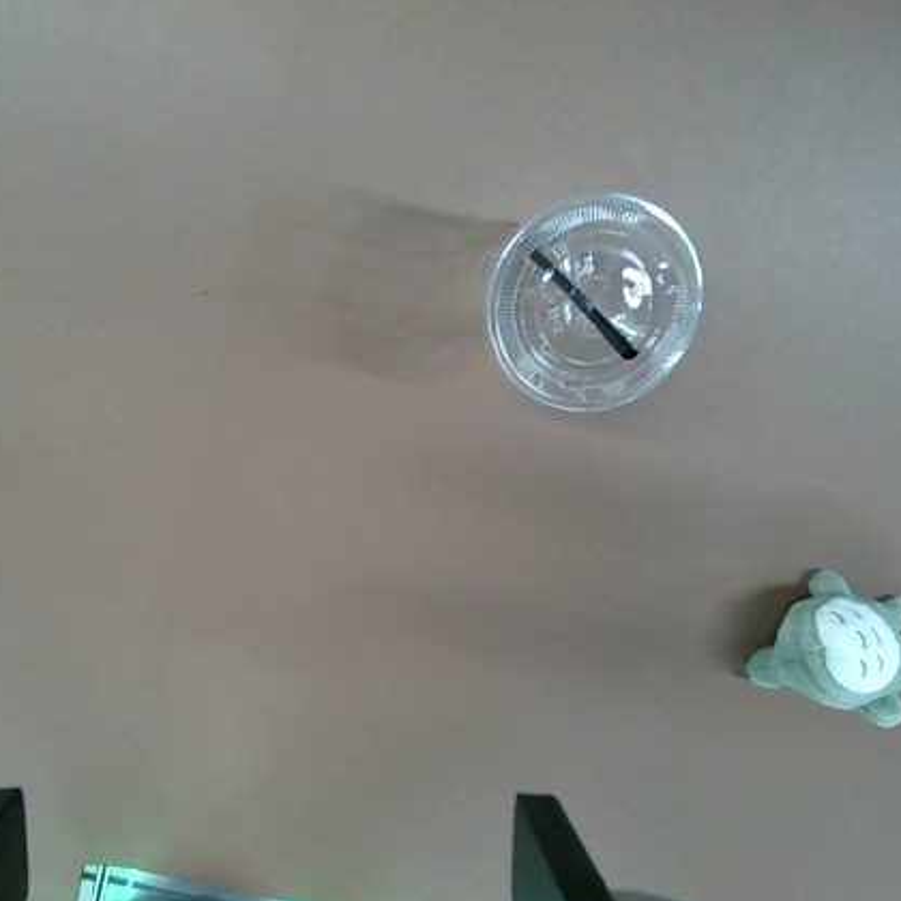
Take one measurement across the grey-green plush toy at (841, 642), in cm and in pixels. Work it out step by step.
Physical span ≈ 7.5 cm
Endpoints: (822, 701), (858, 596)
Span in the image = sqrt((858 - 822)^2 + (701 - 596)^2) = 111 px
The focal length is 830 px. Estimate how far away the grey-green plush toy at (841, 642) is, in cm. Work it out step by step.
Depth = focal length * physical span / span in the image = 830 * 7.5 / 111 = 56.1 cm
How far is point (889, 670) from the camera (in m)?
0.530
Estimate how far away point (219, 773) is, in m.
0.641
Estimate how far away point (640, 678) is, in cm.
61.2
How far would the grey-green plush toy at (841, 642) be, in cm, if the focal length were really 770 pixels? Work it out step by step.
Depth = focal length * physical span / span in the image = 770 * 7.5 / 111 = 52.0 cm
